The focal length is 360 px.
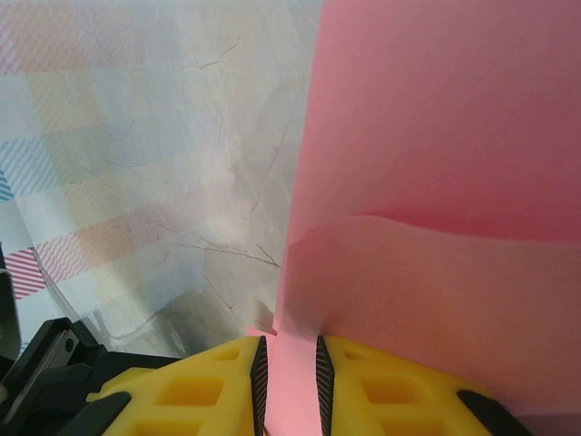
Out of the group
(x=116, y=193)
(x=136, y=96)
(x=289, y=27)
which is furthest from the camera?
(x=116, y=193)

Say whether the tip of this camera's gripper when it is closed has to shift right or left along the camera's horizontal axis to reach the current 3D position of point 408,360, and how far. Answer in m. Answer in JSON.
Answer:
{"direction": "right", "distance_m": 0.024}

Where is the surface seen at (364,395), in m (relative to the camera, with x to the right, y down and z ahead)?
(0.014, 0.031, 0.061)

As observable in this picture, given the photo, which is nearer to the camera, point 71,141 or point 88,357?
point 88,357

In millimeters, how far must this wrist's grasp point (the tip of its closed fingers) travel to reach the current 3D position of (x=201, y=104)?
71

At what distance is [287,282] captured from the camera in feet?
0.318

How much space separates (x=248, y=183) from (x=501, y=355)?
66 millimetres

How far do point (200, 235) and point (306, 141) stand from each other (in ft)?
0.212

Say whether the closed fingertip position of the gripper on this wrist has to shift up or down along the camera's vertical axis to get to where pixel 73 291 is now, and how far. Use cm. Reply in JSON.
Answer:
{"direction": "down", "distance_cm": 4.8}

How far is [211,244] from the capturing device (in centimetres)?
12.0

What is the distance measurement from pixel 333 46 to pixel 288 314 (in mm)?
71

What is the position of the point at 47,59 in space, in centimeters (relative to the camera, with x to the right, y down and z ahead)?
(-11.8, -7.9, 17.4)

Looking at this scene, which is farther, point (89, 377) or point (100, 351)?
point (100, 351)

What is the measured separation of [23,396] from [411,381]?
0.148 metres

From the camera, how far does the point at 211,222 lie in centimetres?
11.5

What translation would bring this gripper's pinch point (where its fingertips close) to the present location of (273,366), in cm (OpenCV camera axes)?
(-0.6, 1.4, 2.7)

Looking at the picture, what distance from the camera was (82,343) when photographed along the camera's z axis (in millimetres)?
176

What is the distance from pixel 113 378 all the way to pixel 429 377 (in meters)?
0.123

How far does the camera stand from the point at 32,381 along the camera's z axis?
143 mm

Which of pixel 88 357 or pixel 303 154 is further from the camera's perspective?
pixel 88 357

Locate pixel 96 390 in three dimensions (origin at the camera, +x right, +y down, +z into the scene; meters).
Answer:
(-0.072, 0.065, 0.133)

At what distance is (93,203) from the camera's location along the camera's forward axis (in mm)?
212

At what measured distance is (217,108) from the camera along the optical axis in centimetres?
9.1

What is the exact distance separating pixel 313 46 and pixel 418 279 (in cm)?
4.7

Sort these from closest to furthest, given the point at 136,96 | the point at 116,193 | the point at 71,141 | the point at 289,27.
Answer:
the point at 289,27 < the point at 136,96 < the point at 116,193 < the point at 71,141

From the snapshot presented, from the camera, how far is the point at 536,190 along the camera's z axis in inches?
1.88

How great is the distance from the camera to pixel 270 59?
0.239 ft
